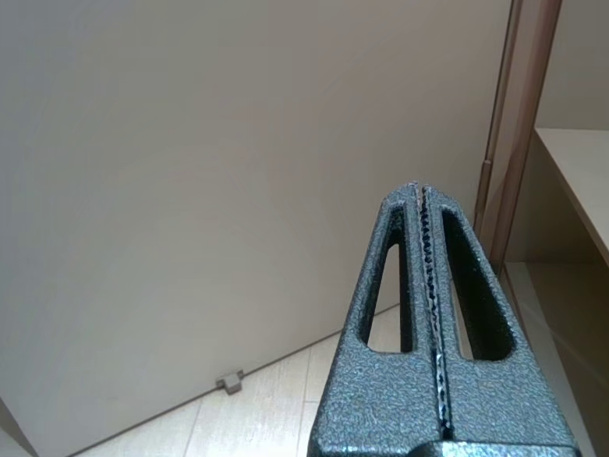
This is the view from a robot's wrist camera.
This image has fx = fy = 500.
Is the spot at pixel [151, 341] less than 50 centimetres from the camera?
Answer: No
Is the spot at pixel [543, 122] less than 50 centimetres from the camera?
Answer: No
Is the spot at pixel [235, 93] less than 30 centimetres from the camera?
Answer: No
